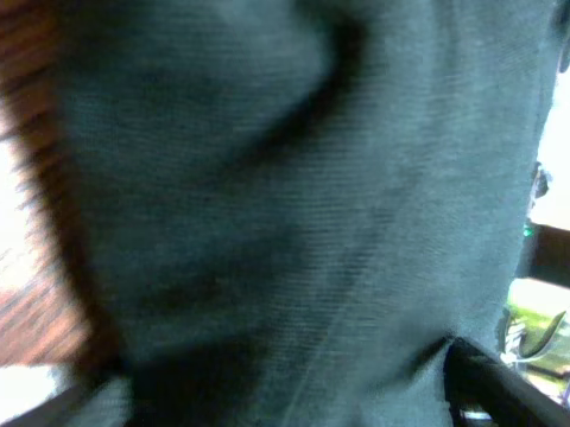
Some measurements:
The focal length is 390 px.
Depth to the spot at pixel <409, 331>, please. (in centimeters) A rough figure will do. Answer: 9 cm
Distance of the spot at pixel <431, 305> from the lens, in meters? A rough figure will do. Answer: 0.09 m
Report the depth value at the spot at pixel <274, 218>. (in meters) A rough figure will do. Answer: 0.07 m
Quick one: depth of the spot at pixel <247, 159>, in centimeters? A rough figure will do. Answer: 7 cm
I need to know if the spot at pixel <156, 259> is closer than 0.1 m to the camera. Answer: Yes
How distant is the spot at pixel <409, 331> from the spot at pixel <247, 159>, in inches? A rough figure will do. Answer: 2 in
